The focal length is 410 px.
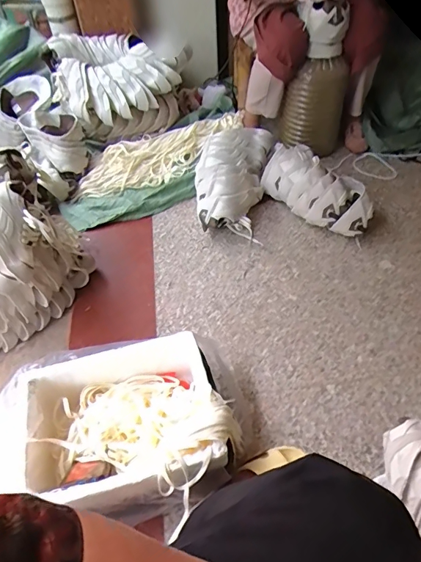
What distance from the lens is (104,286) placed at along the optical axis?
1117mm

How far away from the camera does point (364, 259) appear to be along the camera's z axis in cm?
112.7

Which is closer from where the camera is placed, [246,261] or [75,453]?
[75,453]

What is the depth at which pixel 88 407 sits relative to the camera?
0.82m

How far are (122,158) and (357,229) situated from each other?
77.2 centimetres

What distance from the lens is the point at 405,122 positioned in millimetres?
1449

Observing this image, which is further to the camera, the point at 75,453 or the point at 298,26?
the point at 298,26

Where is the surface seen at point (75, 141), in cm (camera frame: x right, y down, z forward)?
(-44.6, -45.8, 136.2)

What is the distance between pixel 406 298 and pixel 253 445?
1.780 ft

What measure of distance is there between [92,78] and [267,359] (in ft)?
3.31

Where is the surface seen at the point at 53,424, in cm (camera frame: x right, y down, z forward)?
(-31.4, 28.8, 83.1)

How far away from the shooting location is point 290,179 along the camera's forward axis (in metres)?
1.18

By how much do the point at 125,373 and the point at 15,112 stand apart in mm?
1065

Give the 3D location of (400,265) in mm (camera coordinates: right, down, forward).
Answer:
(509, -40, 1110)

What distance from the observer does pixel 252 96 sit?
4.360ft

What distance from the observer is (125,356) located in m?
0.81

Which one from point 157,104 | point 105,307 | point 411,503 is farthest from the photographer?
point 157,104

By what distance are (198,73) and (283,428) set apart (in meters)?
1.24

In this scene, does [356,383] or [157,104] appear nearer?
[356,383]

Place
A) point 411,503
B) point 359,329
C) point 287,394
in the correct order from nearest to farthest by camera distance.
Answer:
point 411,503 < point 287,394 < point 359,329

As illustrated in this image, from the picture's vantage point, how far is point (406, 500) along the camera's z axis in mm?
660

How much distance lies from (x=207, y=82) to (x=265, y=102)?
36.5cm

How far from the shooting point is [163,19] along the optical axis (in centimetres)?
130.7
